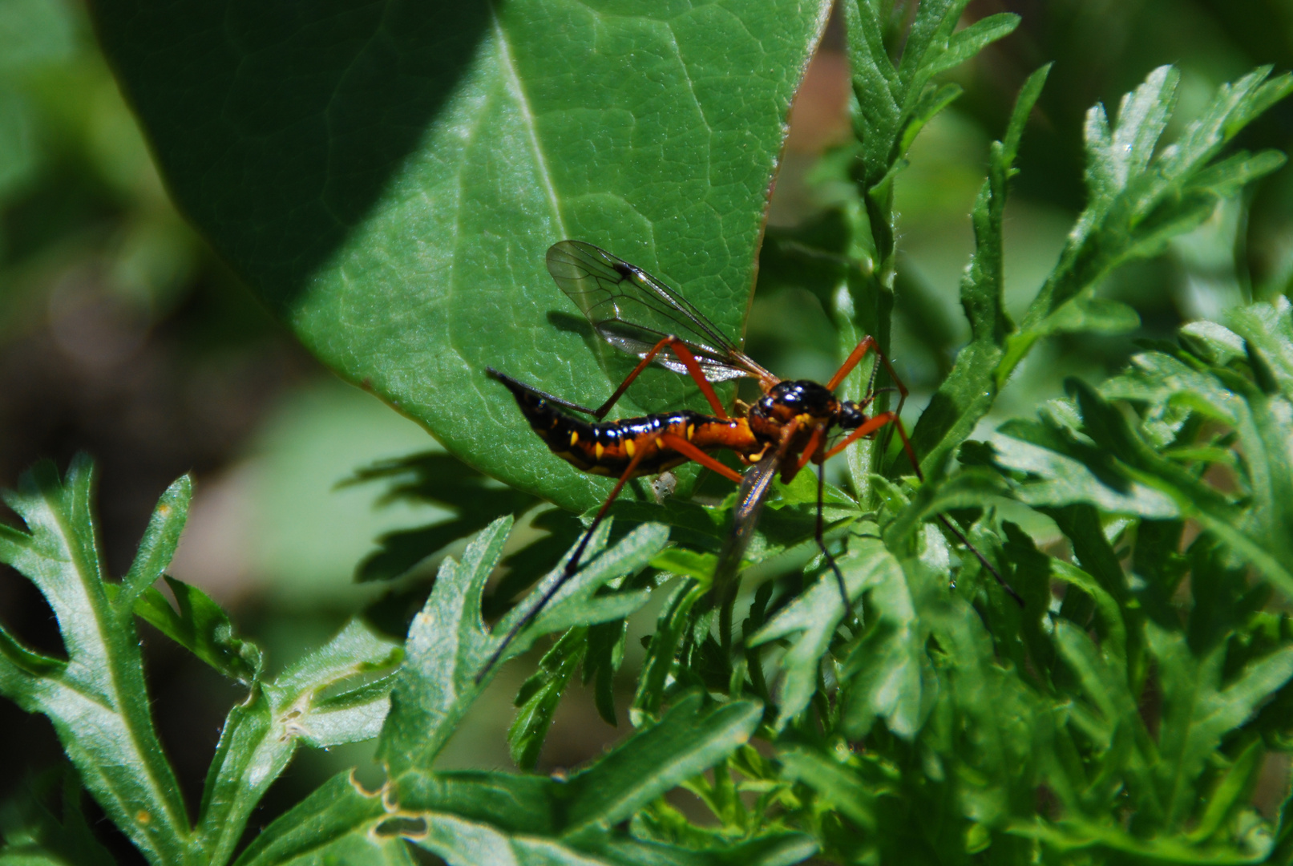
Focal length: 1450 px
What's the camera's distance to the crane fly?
Around 3.5 in.
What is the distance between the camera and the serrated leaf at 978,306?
About 3.1 in.
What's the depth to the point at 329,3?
That's 3.4 in.
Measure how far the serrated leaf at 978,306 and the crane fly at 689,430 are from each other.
0.8 in or so.
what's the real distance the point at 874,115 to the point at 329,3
Just about 1.3 in.
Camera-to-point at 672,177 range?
3.3 in.
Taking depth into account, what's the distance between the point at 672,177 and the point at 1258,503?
Approximately 1.4 in.
